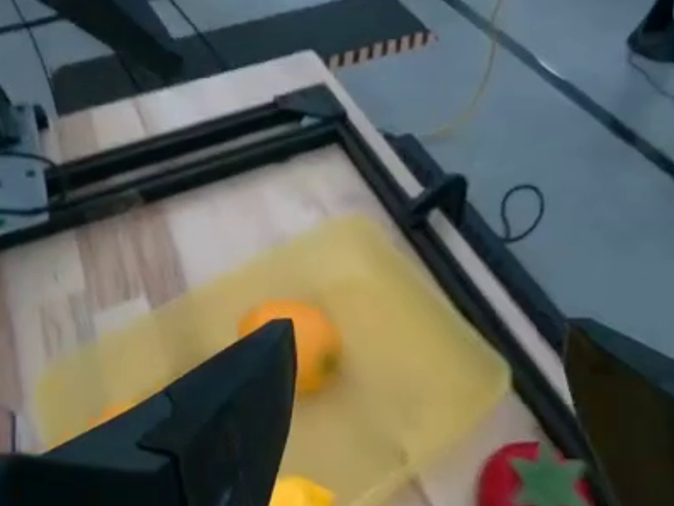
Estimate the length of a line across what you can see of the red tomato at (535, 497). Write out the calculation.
Actual size ≈ 6.1 cm
Edge pixels: (477, 497), (588, 497)
Size in the image = 588 - 477 = 111 px
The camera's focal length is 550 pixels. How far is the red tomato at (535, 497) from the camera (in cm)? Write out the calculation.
Depth = focal length * actual size / size in the image = 550 * 6.1 / 111 = 30.2 cm
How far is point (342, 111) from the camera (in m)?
0.591
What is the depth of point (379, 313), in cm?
45.4
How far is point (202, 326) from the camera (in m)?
0.443
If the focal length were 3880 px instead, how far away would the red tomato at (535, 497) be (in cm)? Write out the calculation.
Depth = focal length * actual size / size in the image = 3880 * 6.1 / 111 = 213.2 cm
